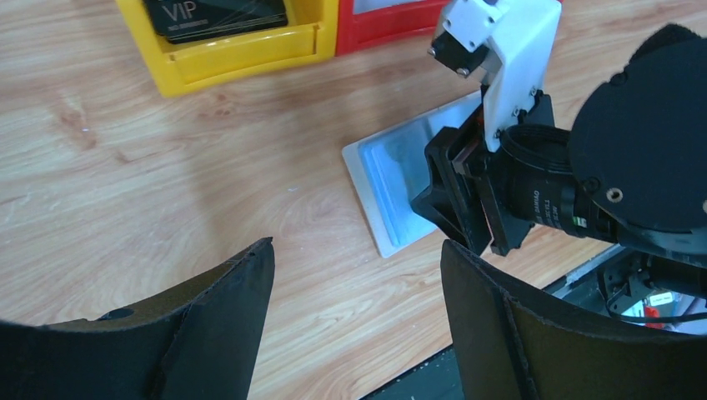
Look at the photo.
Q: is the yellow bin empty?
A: No, there's a black item with VIP on it inside.
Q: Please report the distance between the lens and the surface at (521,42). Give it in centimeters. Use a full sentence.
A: Along the camera's viewing axis, the surface at (521,42) is 16.5 centimeters out.
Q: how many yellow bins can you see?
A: Just one
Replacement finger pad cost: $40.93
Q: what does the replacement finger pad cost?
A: The replacement finger pad costs $40.93.
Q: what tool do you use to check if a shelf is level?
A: A spirit level
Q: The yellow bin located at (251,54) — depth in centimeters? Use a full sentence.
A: In camera coordinates, the yellow bin located at (251,54) has a depth of 22.8 centimeters.
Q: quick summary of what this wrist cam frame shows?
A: A black robot gripper with a white bracket is over a flat blue and white item on a wood-look tabletop, with parts of a yellow bin and a red bin at the top and two black fingers at the bottom.
